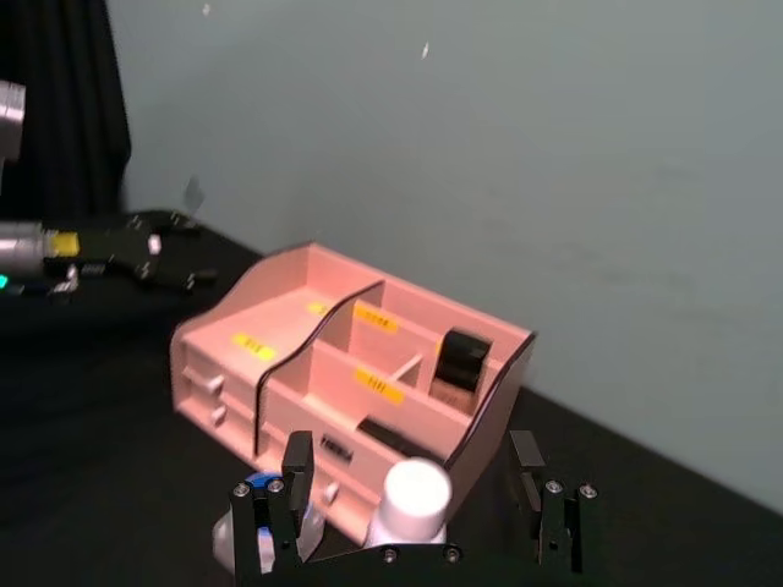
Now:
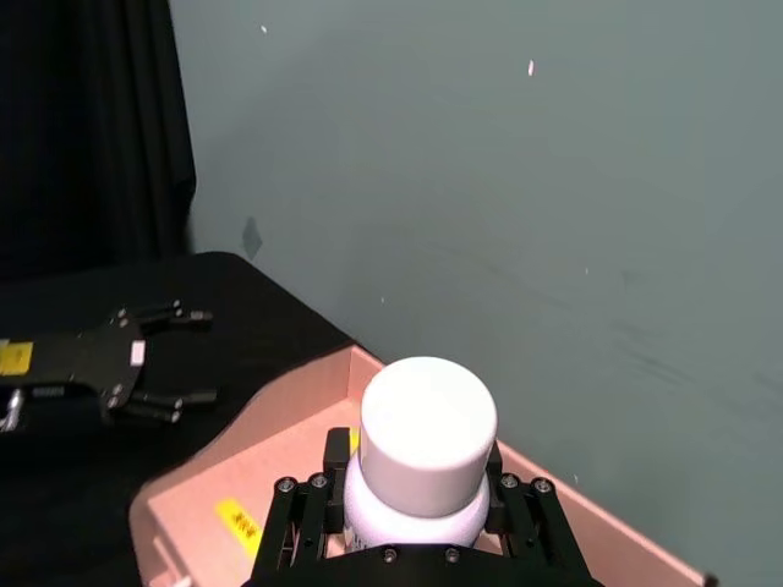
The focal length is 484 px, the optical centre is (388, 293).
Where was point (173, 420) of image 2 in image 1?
[188, 287]
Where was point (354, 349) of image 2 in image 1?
[311, 247]
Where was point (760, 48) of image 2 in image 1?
[556, 43]
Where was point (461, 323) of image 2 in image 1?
[383, 241]
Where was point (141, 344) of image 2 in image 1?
[157, 238]
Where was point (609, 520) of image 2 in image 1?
[482, 316]
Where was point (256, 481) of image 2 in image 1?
[255, 325]
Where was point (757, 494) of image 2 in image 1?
[572, 321]
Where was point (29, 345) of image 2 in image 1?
[75, 235]
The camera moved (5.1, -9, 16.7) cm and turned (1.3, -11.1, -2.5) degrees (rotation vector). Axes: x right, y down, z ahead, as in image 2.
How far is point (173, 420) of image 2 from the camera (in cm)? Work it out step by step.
Match in image 1: (188, 287)
Lens distortion: small
Corrected for the turn = (188, 287) rotated by (-1.3, 11.1, 2.5) degrees = (291, 292)
Shift in y = 292 − 420 = -128 px
Pixels from centre = 292 − 293 = -1 px
Depth = (focal length × move down − pixels from centre × move ahead) ÷ shift = (484 × (-9) − (-1) × 16.7) ÷ (-128) = (-4356 − (-16.7)) ÷ (-128) = -4339.3 ÷ (-128) = 33.9 cm
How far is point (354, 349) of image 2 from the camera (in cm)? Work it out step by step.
Match in image 1: (311, 247)
Lens distortion: small
Corrected for the turn = (311, 247) rotated by (-1.3, 11.1, 2.5) degrees = (407, 257)
Shift in y = 257 − 349 = -92 px
Pixels from centre = 257 − 293 = -36 px
Depth = (focal length × move down − pixels from centre × move ahead) ÷ shift = (484 × (-9) − (-36) × 16.7) ÷ (-92) = (-4356 − (-601.2)) ÷ (-92) = -3754.8 ÷ (-92) = 40.8 cm
